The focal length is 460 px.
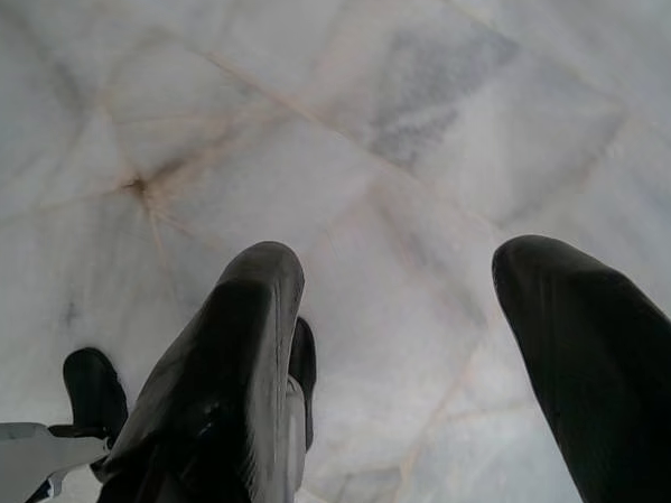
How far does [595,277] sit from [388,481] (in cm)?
66.0

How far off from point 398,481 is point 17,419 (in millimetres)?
552

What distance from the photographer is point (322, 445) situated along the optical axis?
2.142 feet

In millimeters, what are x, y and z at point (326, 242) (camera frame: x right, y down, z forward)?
(-13, -14, 659)

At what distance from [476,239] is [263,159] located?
0.327m

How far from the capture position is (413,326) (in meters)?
0.653

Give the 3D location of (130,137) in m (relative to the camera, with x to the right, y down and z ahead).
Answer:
(-0.304, -0.170, 0.669)

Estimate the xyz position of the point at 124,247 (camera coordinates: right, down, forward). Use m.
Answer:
(-0.307, -0.007, 0.661)

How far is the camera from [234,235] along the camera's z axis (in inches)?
25.99

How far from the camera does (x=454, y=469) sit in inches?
25.56

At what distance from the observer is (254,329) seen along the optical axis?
6.5 cm

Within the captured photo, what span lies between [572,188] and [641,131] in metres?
0.128

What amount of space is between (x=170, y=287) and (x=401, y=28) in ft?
1.661

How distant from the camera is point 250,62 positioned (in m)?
0.668

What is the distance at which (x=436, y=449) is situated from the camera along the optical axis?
650 millimetres

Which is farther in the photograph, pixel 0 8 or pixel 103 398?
pixel 0 8

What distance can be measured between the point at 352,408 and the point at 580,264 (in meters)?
0.614

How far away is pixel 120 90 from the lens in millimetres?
677

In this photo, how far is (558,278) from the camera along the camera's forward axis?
0.259 ft
